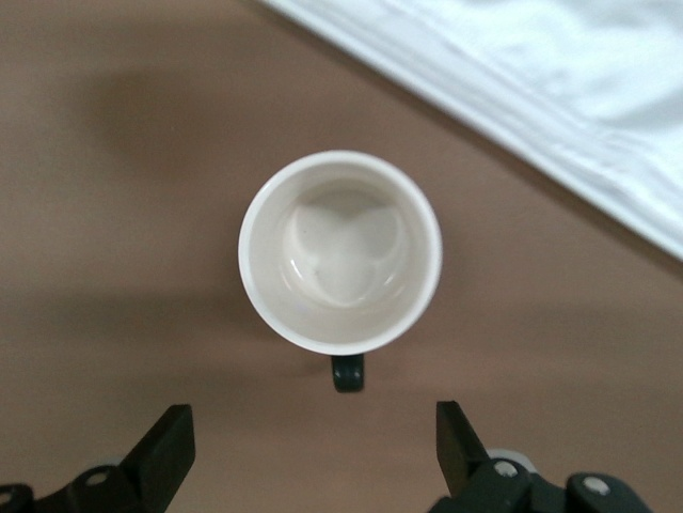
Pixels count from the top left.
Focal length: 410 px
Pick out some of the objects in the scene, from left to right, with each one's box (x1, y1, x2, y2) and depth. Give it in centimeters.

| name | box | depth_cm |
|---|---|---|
| white mug | [238, 151, 442, 357] | 26.0 |
| white cloth | [264, 0, 683, 260] | 26.5 |

